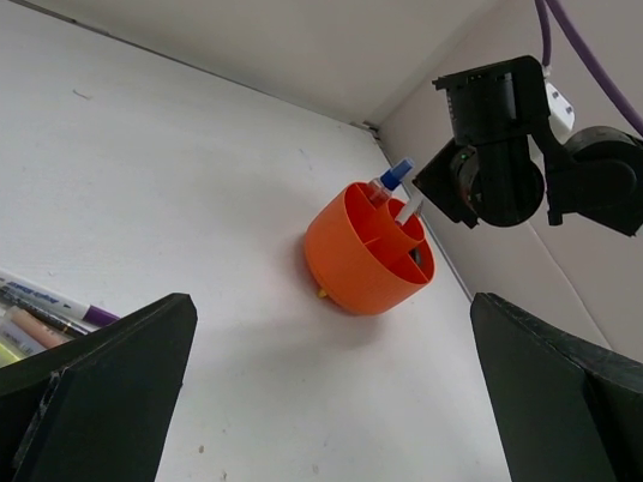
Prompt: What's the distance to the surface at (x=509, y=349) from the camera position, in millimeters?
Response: 116 millimeters

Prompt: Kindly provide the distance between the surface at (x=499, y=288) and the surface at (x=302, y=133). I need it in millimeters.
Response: 446 millimeters

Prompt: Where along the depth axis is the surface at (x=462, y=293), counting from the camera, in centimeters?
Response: 81.0 centimeters

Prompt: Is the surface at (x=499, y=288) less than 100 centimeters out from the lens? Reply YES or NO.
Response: YES

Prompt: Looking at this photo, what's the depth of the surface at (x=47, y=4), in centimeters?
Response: 55.1 centimeters

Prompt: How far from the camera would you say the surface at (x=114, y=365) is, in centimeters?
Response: 10.3 centimeters

